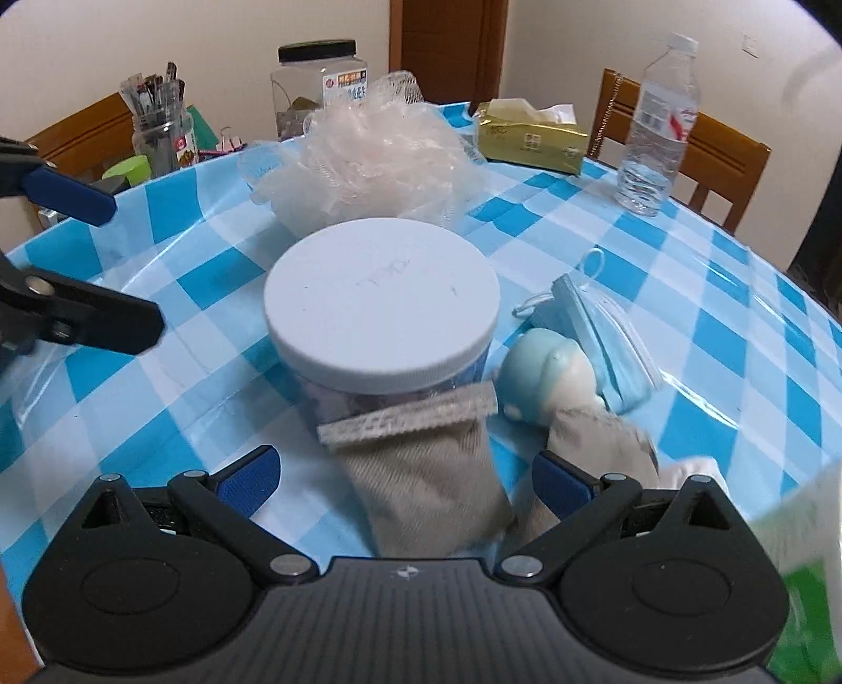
The width across the white-lidded jar at (381, 312) works out to 3.6 inches.
As the crow flies, the pale blue soft toy at (545, 373) to the blue face mask at (574, 310) is 2.3 inches.
Of the pale blue soft toy and the blue face mask, the one nearer the lens is the pale blue soft toy.
The depth at the white-lidded jar at (381, 312) is 5.6 inches.
